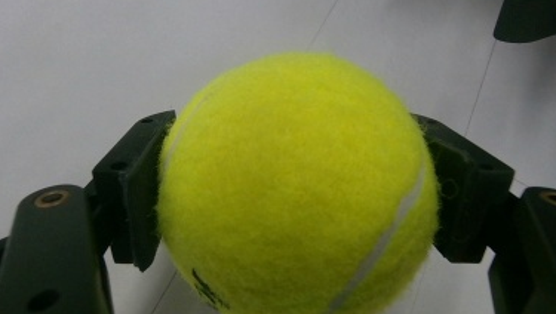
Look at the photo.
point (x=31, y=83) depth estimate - 13.0 cm
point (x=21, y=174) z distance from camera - 11.8 cm
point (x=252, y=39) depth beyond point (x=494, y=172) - 8.5 cm
